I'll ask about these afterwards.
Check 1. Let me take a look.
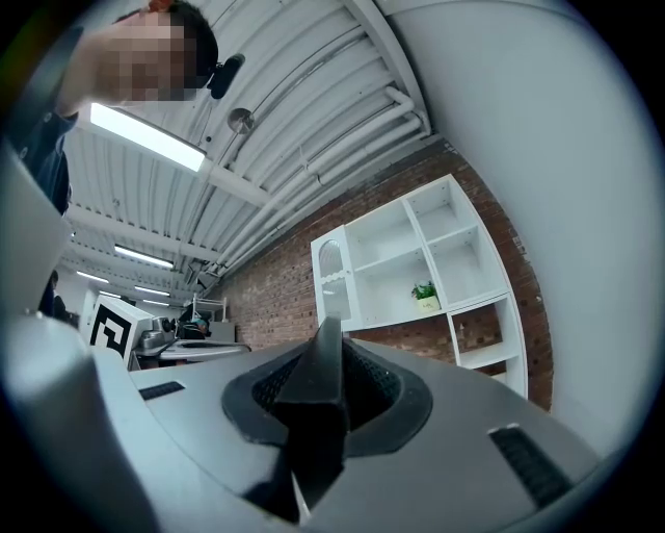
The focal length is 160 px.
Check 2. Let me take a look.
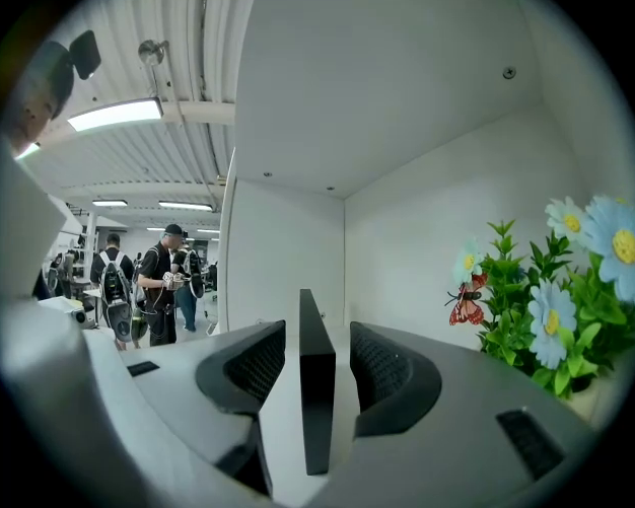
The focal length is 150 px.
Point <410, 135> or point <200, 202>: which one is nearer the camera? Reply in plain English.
Point <410, 135>, by the look of it.
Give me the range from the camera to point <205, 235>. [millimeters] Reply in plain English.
It's about 3144 millimeters away.
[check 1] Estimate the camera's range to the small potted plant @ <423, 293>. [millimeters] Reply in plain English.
Estimated at 773 millimeters.
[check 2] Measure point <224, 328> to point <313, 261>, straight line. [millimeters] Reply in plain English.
Looks like 217 millimeters.
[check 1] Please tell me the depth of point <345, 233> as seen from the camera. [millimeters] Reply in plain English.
Point <345, 233> sits about 1006 millimeters away.
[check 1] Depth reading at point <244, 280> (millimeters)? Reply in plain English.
It's 2538 millimeters away.
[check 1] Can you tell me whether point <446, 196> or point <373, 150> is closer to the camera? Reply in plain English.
I'd say point <446, 196>.
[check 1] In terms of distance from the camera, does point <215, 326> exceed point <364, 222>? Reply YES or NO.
YES.
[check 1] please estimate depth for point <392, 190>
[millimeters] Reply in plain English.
I'd estimate 1223 millimeters.
